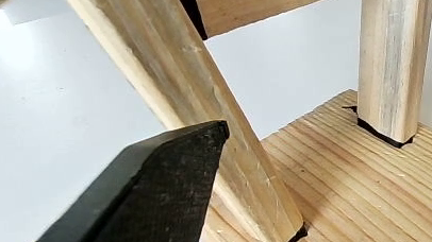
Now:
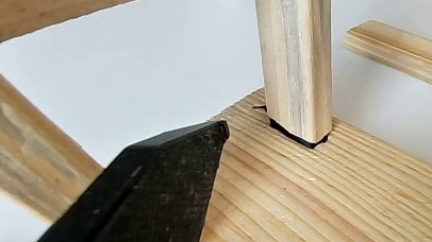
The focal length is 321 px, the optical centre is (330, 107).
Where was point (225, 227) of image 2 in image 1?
[328, 209]
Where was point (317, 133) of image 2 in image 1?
[405, 133]
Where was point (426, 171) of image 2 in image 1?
out of view
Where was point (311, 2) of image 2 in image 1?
[417, 14]
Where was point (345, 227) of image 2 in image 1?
out of view
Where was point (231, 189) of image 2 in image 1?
[330, 177]
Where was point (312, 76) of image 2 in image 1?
[408, 81]
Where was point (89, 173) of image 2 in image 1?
[254, 146]
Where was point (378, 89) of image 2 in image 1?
out of view
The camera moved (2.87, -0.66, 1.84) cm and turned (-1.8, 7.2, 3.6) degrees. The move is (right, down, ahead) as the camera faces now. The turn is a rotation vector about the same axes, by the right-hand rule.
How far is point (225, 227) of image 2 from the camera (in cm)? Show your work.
In image 1: (328, 209)
Lens distortion: small
Without the rotation = (328, 209) rotated by (1.8, -7.2, -3.6) degrees = (294, 200)
Disparity in x = 294 − 225 = 69 px
Pixels from centre = 294 − 330 = -36 px
Depth = (focal length × move right − pixels from centre × move ahead) / disparity = (321 × 2.87 − (-36) × 1.84) / 69 = (921.27 − (-66.24)) / 69 = 987.51 / 69 = 14.3 cm
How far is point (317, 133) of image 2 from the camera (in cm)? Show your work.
In image 1: (405, 133)
Lens distortion: small
Without the rotation = (405, 133) rotated by (1.8, -7.2, -3.6) degrees = (365, 119)
Disparity in x = 365 − 317 = 48 px
Pixels from centre = 365 − 330 = 35 px
Depth = (focal length × move right − pixels from centre × move ahead) / disparity = (321 × 2.87 − 35 × 1.84) / 48 = (921.27 − 64.4) / 48 = 856.87 / 48 = 17.9 cm
